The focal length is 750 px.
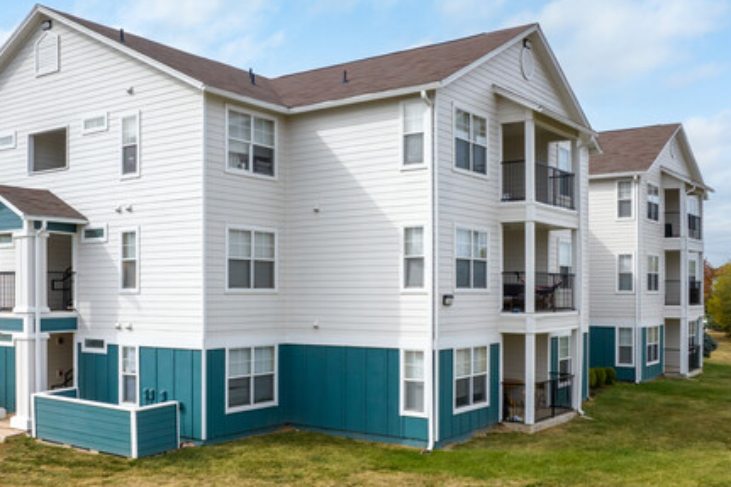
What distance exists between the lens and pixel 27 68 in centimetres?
2001

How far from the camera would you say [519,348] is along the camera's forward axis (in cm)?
2111

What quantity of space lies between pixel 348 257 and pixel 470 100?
478cm

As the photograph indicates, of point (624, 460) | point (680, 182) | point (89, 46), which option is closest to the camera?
point (624, 460)

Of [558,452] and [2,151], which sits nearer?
[558,452]

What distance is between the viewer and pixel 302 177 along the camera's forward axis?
18588 millimetres

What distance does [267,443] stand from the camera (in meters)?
16.6

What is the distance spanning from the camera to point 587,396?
24802mm

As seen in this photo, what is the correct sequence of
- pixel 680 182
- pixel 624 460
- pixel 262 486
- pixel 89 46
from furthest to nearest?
pixel 680 182, pixel 89 46, pixel 624 460, pixel 262 486

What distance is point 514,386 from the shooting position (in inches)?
798

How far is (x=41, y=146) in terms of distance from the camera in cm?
2050

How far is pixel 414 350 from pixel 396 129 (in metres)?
5.05

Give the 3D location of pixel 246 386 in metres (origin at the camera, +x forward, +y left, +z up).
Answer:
(17.35, 2.78, -3.33)

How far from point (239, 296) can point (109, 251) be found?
3.63 m

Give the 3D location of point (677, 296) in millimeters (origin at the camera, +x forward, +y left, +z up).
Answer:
(33856, -13574, -2291)

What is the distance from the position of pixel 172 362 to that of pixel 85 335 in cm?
319

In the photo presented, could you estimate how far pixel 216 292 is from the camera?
16.6 m

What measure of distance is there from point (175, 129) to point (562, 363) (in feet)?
42.6

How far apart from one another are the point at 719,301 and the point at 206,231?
146ft

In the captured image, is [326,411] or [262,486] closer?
[262,486]

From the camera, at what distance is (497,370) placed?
754 inches

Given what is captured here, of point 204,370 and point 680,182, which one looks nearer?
point 204,370

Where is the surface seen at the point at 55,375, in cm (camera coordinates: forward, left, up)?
(1972, 841, -359)
